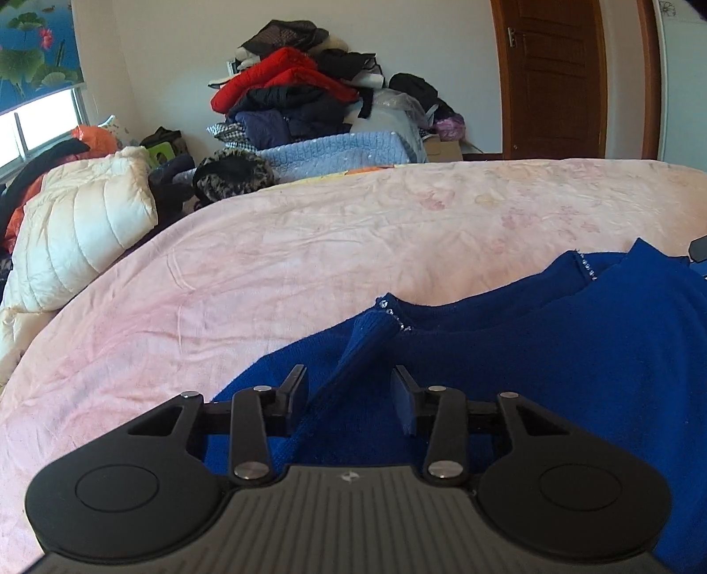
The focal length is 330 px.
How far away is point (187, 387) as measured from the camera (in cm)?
20.3

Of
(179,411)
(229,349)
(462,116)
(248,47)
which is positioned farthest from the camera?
(462,116)

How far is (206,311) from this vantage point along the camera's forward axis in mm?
262

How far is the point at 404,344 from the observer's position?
0.16 m

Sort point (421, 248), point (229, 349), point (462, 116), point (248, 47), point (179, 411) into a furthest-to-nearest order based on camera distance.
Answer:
point (462, 116)
point (248, 47)
point (421, 248)
point (229, 349)
point (179, 411)

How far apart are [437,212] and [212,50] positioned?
2.26 meters

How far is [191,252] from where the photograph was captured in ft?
1.14

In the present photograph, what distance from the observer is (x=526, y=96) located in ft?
5.47

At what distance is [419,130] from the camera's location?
1591mm

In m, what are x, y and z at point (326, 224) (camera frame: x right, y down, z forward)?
(-0.024, -0.076, 0.359)

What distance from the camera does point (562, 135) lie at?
5.842 feet

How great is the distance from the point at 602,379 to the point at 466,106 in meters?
2.19

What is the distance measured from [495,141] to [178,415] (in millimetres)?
2381

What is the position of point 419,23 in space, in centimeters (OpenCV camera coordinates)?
(42.8, -163.8, 147.4)

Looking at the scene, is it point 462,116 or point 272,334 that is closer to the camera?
point 272,334

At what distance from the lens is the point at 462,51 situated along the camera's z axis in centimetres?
156.7

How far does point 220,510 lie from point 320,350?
0.460 feet

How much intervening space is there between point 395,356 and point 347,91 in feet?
5.31

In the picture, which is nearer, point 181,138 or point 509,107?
point 509,107

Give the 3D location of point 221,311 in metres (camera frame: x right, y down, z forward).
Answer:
(-0.105, 0.015, 0.260)

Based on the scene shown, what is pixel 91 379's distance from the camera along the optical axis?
0.21m

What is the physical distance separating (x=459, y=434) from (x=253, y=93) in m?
1.57

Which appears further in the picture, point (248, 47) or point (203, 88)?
point (203, 88)
